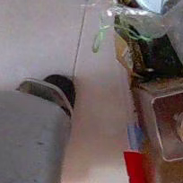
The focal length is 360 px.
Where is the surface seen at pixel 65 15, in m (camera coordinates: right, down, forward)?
(-0.043, -0.126, 0.605)

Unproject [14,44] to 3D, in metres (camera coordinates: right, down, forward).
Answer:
(-0.130, -0.079, 0.607)

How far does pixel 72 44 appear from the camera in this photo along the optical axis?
2.007ft

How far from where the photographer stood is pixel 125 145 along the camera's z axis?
0.64 meters

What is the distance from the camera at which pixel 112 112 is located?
629 millimetres

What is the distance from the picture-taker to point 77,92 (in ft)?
2.05

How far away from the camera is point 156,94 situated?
1.224 feet

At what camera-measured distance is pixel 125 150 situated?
2.088 feet

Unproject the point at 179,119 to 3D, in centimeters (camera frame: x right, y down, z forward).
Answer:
(8.6, 2.8, 36.2)

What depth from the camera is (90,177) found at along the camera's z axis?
25.34 inches

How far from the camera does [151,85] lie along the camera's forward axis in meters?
0.41

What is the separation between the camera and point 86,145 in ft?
2.09
